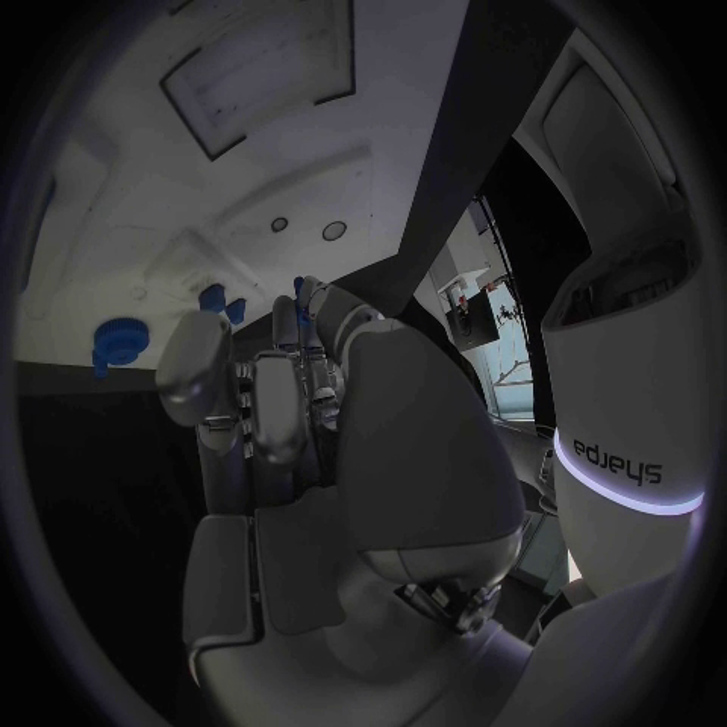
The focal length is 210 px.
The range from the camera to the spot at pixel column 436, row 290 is 149.2 cm.
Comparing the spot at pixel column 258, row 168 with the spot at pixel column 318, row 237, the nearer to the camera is the spot at pixel column 258, row 168.
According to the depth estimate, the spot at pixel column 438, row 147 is 11.7 cm from the camera.
